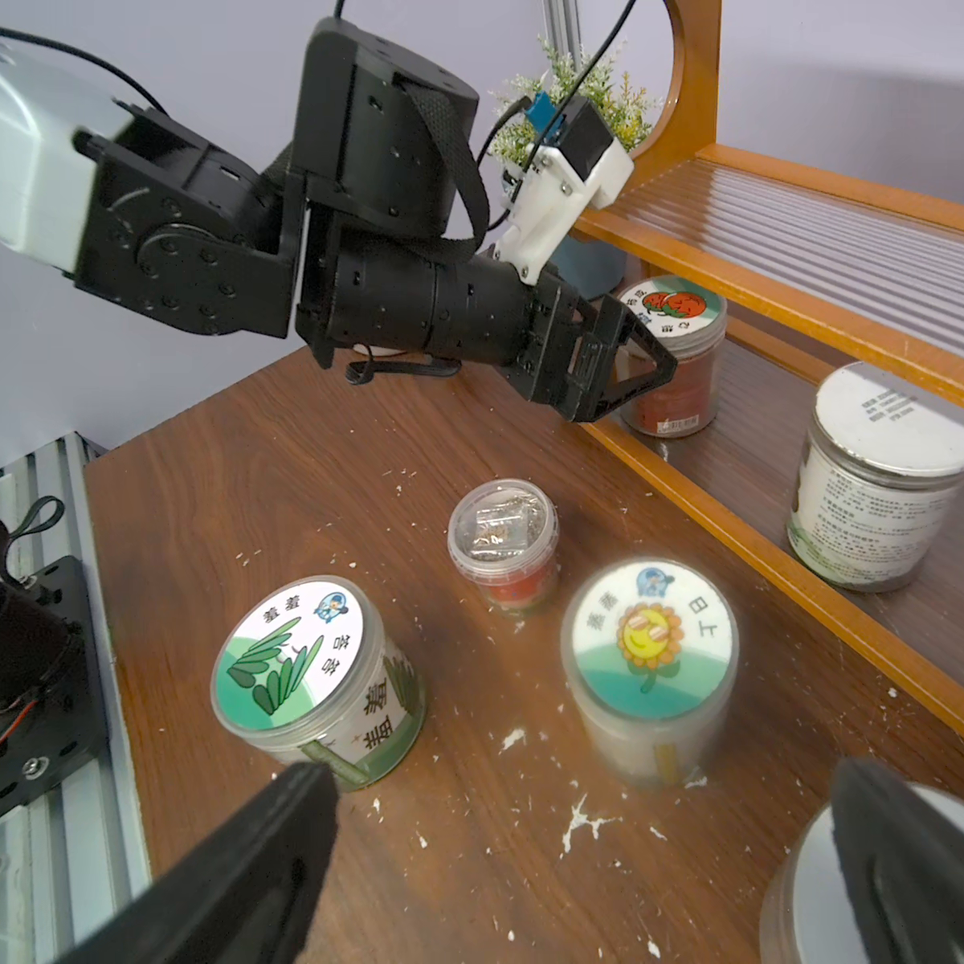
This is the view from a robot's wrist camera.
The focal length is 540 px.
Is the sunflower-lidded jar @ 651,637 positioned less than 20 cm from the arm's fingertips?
yes
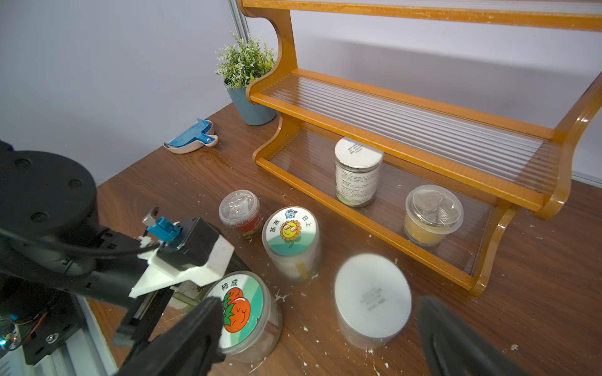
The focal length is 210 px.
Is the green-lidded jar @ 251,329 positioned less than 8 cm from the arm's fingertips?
no
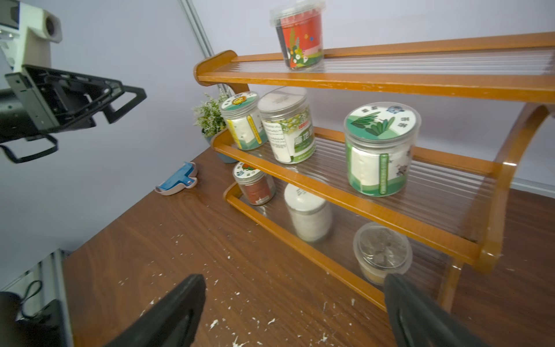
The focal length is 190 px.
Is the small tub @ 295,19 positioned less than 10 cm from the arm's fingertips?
no
